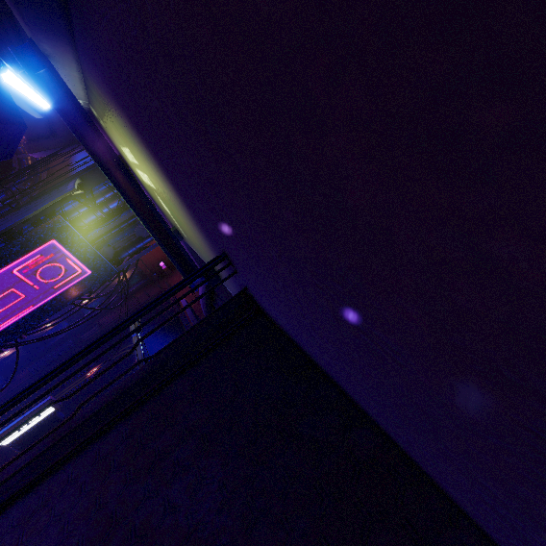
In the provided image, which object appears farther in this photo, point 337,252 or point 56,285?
point 56,285

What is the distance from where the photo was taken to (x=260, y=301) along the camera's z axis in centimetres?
470

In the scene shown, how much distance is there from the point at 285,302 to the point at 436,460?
1685mm

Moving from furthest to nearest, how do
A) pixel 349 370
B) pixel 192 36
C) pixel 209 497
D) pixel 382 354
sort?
1. pixel 209 497
2. pixel 349 370
3. pixel 382 354
4. pixel 192 36

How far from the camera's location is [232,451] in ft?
11.6

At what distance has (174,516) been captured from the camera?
129 inches

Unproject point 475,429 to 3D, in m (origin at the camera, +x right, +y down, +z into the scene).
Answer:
(0.86, 0.66, 1.30)

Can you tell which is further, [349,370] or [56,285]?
[56,285]

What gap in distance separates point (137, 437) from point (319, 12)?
499 centimetres

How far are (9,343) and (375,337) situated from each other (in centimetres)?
2043

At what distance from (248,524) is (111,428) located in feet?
9.09

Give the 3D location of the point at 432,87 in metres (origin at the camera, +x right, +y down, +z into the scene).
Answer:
(0.30, -0.35, 0.56)

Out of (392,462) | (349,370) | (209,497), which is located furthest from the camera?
(209,497)

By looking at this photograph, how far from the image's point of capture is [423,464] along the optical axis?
2461 millimetres

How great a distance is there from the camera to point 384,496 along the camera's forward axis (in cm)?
264

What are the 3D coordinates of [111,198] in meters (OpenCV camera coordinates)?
(-8.70, -4.06, 16.81)

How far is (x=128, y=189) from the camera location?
6122 millimetres

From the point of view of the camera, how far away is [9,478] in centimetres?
427

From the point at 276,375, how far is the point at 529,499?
301 centimetres

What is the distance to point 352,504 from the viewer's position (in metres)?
2.70

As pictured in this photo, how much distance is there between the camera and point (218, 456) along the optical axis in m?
3.58

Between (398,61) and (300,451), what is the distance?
347cm

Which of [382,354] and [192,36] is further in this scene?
[382,354]
